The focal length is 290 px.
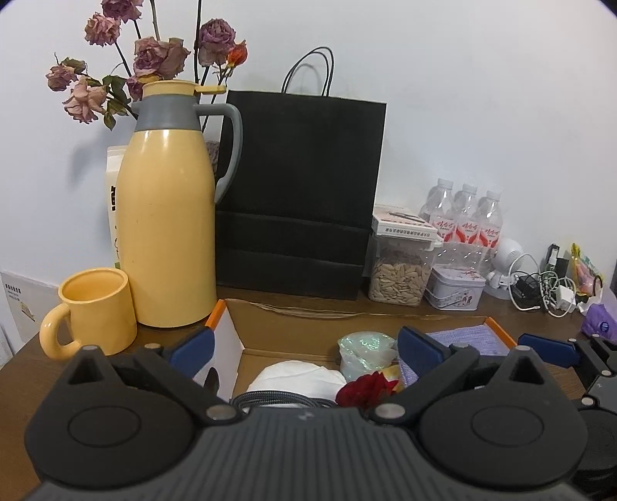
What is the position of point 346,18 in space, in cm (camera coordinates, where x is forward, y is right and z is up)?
(42.1, 7.8, 47.5)

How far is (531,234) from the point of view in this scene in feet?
1.866

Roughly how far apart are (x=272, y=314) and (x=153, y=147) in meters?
0.236

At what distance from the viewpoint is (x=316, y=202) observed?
0.444m

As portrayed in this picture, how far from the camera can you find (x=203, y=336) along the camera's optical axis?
0.400ft

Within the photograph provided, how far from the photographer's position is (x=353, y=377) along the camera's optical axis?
272 millimetres

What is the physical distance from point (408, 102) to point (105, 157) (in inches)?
26.17

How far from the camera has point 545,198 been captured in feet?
1.757

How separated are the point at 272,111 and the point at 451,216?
39.2cm

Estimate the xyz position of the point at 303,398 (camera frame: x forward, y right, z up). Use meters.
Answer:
(0.237, -0.003, -0.126)

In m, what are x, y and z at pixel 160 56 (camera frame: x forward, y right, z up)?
(0.274, -0.191, 0.264)

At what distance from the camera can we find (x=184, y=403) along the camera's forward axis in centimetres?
6.1

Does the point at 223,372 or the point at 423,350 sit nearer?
the point at 423,350

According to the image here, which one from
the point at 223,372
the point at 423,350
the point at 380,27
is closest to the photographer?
the point at 423,350

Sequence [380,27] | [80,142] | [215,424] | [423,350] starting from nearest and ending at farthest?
[215,424], [423,350], [380,27], [80,142]

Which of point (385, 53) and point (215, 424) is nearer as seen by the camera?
point (215, 424)

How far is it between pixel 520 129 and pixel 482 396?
0.706m

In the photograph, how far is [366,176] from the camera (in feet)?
1.385

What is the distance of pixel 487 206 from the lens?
1.725ft

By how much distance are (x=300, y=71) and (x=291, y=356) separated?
489 mm

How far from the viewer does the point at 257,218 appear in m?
0.453

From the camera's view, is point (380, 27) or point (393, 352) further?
point (380, 27)

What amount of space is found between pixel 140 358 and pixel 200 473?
5.5cm
